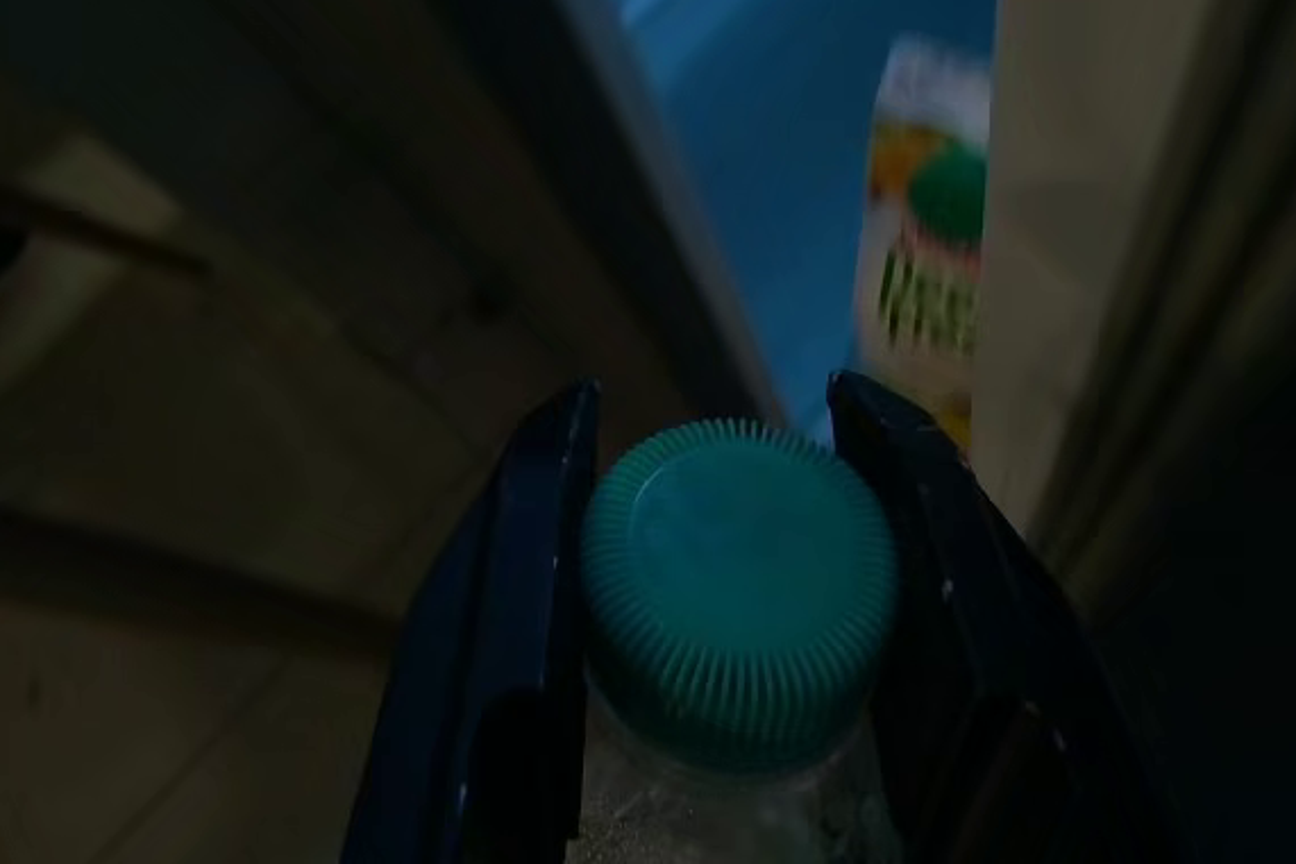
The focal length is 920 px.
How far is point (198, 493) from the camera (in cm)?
87.2
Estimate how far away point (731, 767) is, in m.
0.08
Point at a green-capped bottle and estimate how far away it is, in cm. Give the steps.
Location: (734, 593)
Edge pixels: (588, 642), (884, 642)
Size in the image = 884 - 588 = 296 px
Real size: about 2.6 cm
Distance = focal length * real size / size in the image = 920 * 2.6 / 296 = 8.1 cm
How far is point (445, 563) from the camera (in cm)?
7.8
